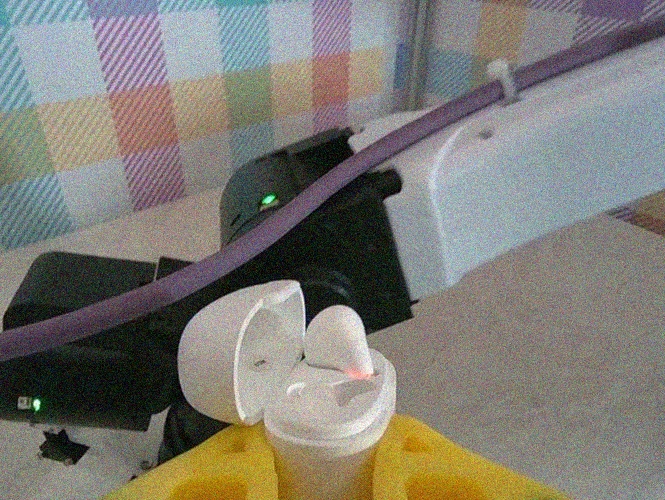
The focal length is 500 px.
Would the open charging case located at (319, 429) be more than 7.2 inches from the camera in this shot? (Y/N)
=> N
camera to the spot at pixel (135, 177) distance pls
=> 28.2 inches
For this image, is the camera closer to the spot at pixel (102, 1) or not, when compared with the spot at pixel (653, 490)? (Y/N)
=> N
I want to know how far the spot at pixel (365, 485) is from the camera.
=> 3.1 inches
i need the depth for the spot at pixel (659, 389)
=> 18.1 inches
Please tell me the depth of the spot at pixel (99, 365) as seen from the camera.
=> 7.3 inches
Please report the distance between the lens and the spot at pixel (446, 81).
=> 39.0 inches
